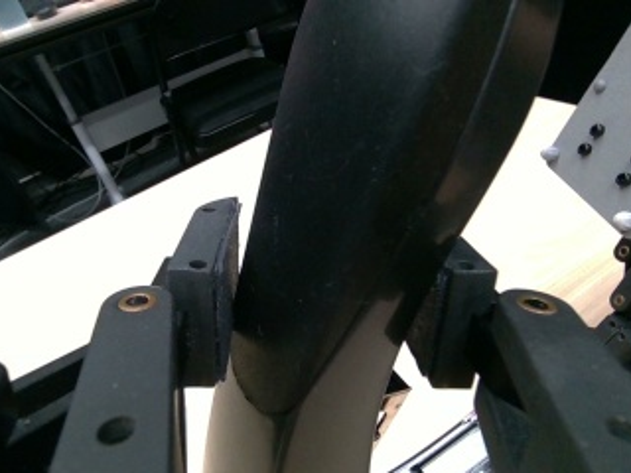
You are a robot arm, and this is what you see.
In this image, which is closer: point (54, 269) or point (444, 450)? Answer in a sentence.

Measured from the camera, the closer of point (54, 269) and point (444, 450) is point (444, 450).

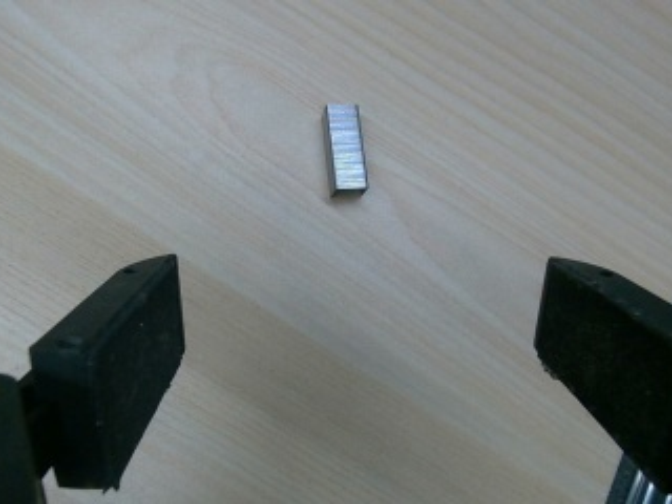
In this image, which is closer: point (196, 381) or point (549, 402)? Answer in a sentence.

Measured from the camera, the closer of point (196, 381) and point (549, 402) is point (196, 381).

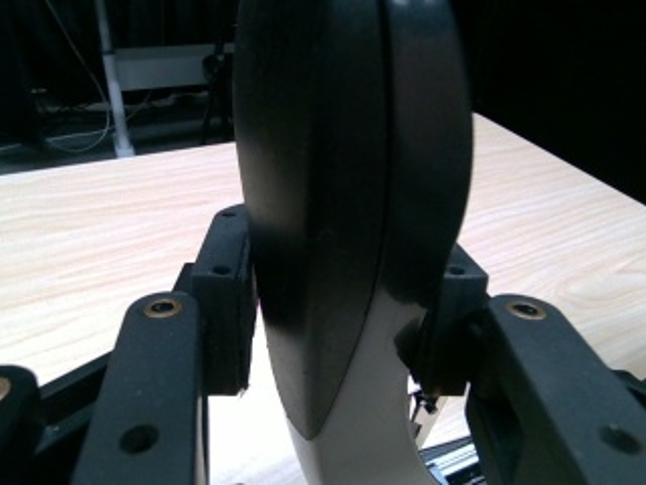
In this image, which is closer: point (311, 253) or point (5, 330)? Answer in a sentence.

Measured from the camera, the closer of point (311, 253) and point (5, 330) is point (311, 253).

